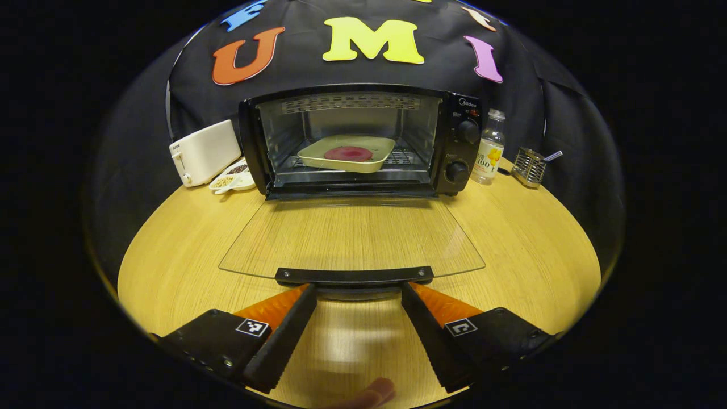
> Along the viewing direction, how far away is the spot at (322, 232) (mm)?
approximately 227 mm
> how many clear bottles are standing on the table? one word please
one
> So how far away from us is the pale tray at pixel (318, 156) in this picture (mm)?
approximately 275 mm
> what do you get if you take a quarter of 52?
you get 13
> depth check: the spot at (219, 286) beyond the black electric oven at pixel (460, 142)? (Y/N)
N
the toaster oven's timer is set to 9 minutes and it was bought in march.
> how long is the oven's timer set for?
the timer is set for 9 minutes.
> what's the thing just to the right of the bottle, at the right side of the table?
it's a small metal holder with holes in it and something sticking out of the top.
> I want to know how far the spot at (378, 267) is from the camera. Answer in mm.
approximately 182 mm
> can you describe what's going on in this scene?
a gripper with two jaws is facing a black toaster oven whose glass door is open, with a pale tray holding something reddish inside. the oven sits on a light wooden table with a white appliance on one side and a clear bottle and a metal holder on the other. colorful letters are stuck to the dark backdrop behind it.
